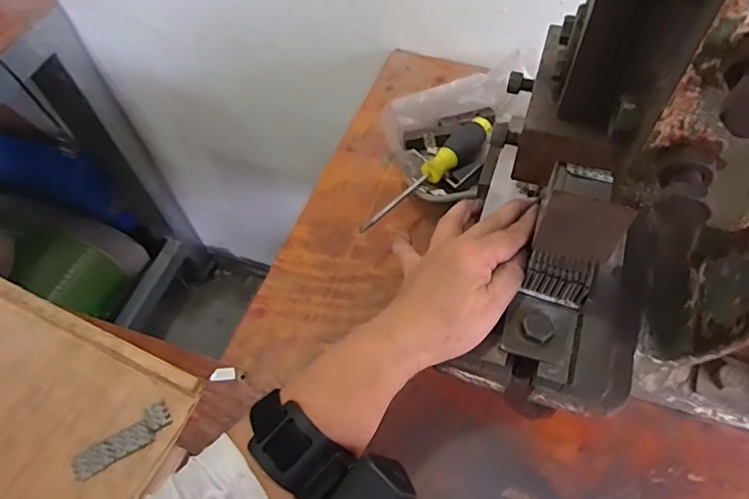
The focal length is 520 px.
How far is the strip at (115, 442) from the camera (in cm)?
44.1
